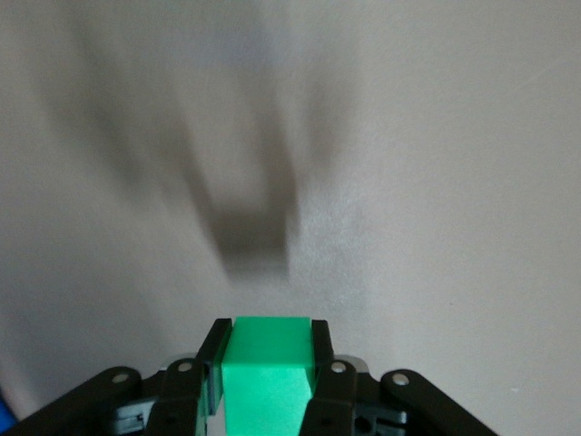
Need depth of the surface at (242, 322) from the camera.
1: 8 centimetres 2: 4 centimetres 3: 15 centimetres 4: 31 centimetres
3: 15 centimetres
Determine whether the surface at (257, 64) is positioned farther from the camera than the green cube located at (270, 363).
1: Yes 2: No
1: Yes
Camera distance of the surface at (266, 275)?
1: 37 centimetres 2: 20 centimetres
2: 20 centimetres
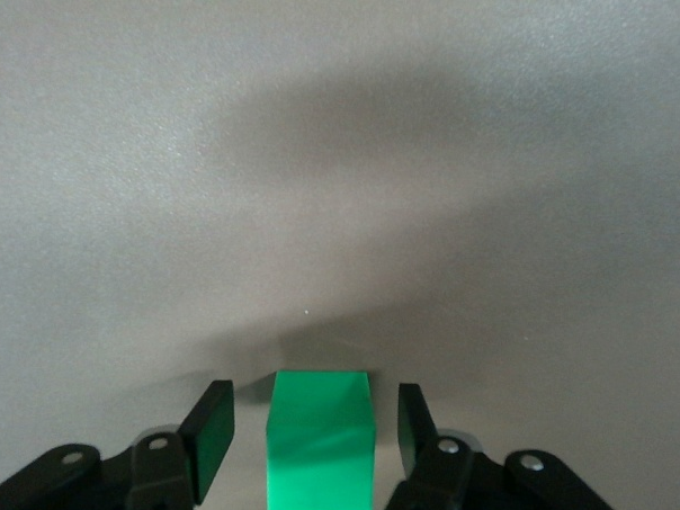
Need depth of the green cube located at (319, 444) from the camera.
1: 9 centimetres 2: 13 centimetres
2: 13 centimetres
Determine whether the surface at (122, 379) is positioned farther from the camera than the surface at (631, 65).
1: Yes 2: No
1: Yes
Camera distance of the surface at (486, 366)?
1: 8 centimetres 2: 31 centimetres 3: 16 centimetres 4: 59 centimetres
3: 16 centimetres
